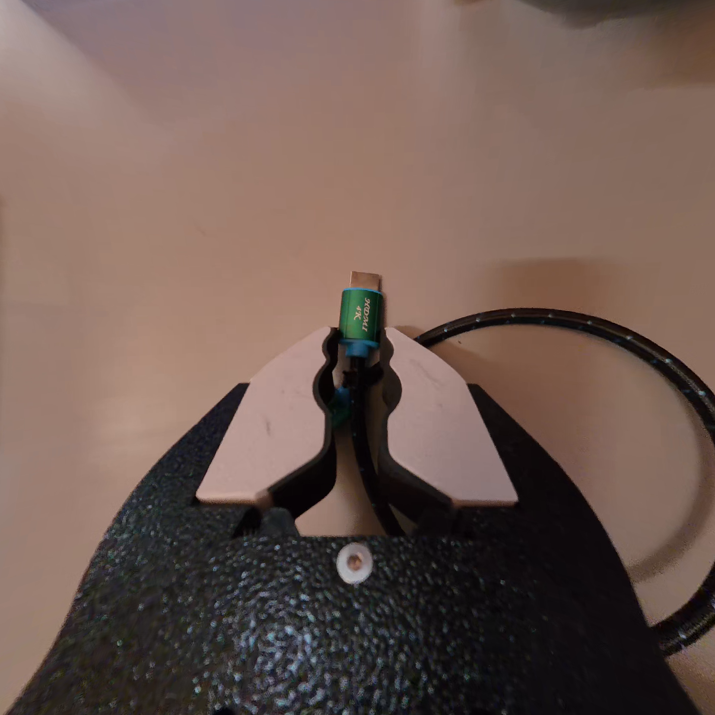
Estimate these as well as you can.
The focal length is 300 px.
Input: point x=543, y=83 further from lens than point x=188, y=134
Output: No
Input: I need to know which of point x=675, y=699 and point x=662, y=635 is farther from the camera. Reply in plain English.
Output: Of the pair point x=675, y=699 and point x=662, y=635, the one farther out is point x=662, y=635.
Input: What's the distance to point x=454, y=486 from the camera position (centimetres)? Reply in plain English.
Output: The distance between the camera and point x=454, y=486 comes out to 6.5 cm.
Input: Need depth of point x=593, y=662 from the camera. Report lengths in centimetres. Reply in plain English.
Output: Point x=593, y=662 lies at roughly 3.9 cm from the camera.
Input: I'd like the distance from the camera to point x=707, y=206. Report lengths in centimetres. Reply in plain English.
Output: The camera sees point x=707, y=206 at a depth of 12.2 cm.
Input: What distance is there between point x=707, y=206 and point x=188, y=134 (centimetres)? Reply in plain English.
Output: In the real scene, point x=707, y=206 and point x=188, y=134 are separated by 25.9 cm, point to point.
